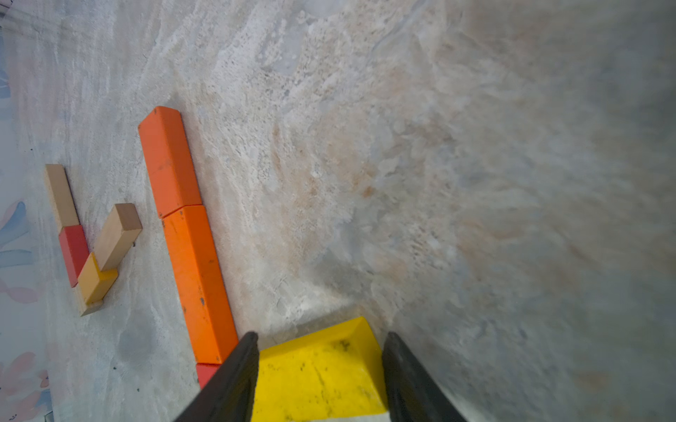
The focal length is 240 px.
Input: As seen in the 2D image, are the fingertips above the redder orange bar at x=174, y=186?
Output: no
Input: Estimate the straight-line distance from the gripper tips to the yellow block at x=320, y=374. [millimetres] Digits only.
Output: 16
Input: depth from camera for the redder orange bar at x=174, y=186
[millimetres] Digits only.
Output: 142
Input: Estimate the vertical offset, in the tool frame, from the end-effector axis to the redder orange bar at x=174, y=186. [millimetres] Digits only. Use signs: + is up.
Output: 36
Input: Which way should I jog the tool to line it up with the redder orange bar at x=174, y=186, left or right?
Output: left
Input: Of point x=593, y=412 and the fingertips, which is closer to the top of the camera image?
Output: the fingertips
